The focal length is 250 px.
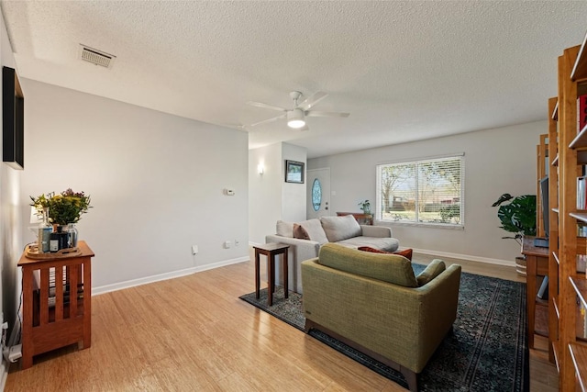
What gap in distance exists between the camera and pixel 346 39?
201 cm

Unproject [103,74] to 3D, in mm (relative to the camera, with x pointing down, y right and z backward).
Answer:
(-1240, -1949, -2600)

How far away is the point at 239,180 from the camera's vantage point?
4.66 m

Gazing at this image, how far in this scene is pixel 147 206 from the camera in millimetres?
3562

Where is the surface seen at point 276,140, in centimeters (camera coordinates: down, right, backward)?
(-121, -37, -556)

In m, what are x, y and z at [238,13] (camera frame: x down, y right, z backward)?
(-1.25, -0.37, -1.73)

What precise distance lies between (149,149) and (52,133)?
38.9 inches

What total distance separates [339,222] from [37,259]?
3.62m

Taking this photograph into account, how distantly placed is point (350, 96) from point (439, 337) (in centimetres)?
262

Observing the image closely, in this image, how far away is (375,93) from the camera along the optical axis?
9.94 ft

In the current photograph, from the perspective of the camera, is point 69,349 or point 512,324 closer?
point 69,349

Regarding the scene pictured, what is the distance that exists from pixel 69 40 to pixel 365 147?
17.9ft

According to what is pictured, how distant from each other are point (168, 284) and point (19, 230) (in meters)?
1.65

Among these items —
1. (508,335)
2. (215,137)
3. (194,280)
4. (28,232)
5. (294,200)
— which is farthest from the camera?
(294,200)

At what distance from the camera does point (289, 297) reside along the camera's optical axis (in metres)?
3.00

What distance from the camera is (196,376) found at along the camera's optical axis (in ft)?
5.67

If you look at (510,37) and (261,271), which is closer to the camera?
(510,37)

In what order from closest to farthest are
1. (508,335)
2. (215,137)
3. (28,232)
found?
(508,335)
(28,232)
(215,137)

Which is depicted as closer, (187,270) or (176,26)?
(176,26)

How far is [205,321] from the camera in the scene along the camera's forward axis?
246 centimetres

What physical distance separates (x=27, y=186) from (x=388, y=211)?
614cm

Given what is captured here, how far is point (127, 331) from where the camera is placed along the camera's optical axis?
229 centimetres

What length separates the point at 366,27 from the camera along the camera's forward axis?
6.13ft
